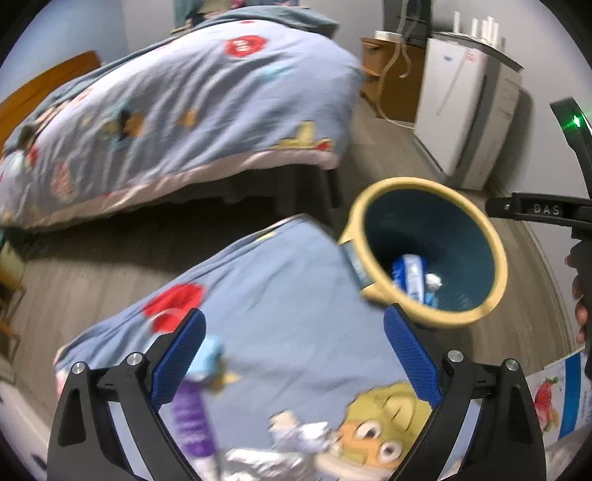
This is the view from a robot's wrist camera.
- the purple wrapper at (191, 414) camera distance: 0.17 metres.
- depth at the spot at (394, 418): 0.17 metres.
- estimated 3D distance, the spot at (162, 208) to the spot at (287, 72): 0.67 metres.
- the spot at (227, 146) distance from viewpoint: 0.32 metres.
